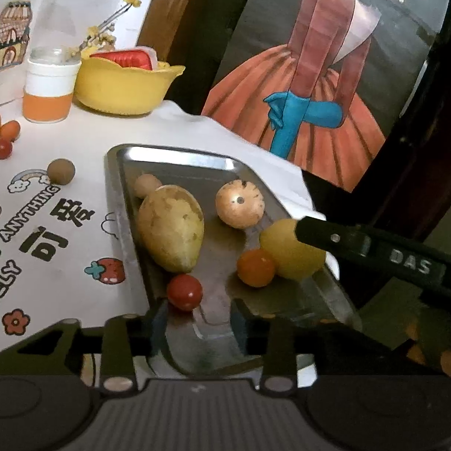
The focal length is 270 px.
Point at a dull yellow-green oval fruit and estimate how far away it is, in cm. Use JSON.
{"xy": [297, 261], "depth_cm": 22.7}
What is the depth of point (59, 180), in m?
0.24
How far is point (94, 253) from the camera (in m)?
0.20
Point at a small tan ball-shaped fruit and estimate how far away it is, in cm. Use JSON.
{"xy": [240, 204], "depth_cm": 26.8}
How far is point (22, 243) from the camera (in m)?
0.18
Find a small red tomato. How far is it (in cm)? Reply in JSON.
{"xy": [184, 289], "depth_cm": 18.4}
